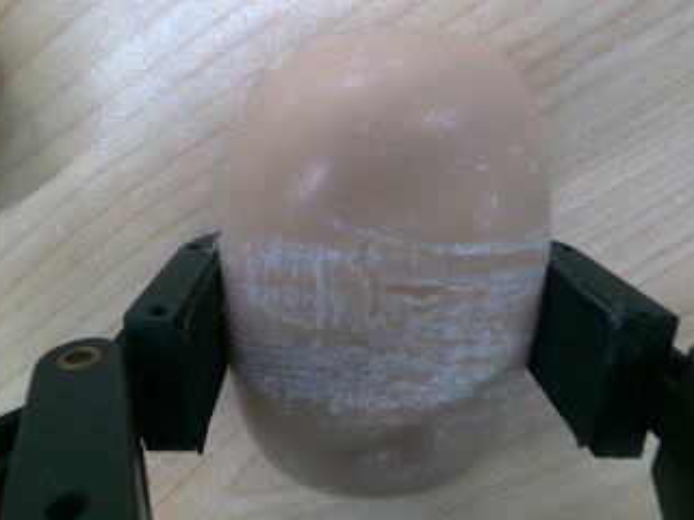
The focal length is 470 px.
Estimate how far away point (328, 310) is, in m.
0.073
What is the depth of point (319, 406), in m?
0.078
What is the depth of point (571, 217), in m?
0.098
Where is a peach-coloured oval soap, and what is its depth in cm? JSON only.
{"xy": [384, 241], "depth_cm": 6.9}
